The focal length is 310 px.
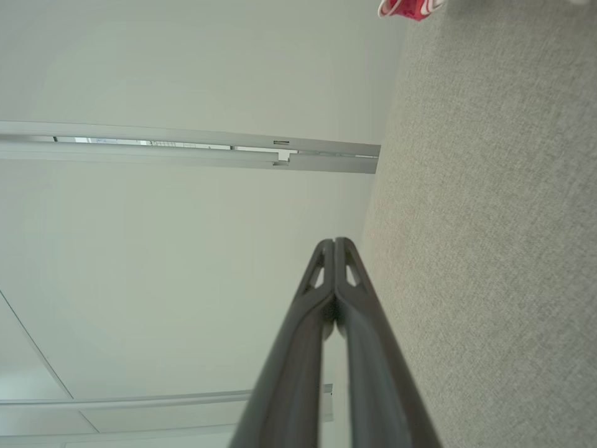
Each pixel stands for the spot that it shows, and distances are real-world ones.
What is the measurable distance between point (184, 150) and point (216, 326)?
540 millimetres

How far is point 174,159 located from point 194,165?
41mm

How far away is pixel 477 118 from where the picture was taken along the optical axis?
18.5cm

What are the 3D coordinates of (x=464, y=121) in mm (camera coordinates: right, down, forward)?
(113, -70, 199)

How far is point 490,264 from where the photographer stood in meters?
0.17

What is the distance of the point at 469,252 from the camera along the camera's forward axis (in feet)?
0.63

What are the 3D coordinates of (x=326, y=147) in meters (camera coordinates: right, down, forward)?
(0.061, -0.166, 0.663)

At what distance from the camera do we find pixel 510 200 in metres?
0.16

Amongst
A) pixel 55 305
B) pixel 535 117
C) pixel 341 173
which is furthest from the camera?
pixel 55 305

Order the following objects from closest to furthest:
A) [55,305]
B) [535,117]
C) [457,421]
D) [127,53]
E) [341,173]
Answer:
[535,117]
[457,421]
[127,53]
[341,173]
[55,305]

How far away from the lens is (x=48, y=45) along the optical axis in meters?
0.54

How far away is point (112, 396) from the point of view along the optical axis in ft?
3.67

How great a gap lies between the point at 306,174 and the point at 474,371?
551 millimetres

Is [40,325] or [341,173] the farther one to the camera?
[40,325]

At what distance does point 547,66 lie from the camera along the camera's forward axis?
13.6 cm

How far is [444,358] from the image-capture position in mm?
218

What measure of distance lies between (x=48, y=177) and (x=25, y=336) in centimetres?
58.0

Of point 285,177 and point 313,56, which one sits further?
point 285,177

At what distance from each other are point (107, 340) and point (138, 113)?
71.3cm

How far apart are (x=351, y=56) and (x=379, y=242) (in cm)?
39.6

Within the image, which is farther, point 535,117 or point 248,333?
point 248,333

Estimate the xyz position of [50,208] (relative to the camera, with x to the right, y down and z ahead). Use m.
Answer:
(-0.556, -0.036, 0.716)

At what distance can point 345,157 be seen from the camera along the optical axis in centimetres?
67.3
